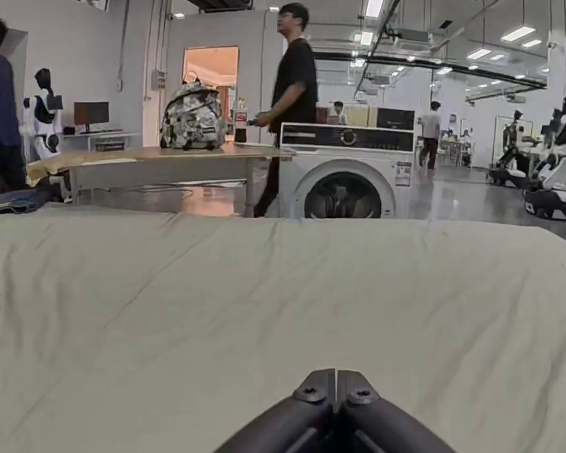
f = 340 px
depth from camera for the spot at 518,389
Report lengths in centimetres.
Around 29.2 centimetres

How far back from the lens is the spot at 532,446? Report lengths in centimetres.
Around 21.6 centimetres

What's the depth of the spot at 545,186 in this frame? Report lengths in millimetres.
Around 3332 millimetres

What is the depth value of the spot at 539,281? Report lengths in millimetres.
Around 540 millimetres

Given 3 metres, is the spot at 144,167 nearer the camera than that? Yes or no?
Yes

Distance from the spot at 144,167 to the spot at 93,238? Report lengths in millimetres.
Around 421 millimetres

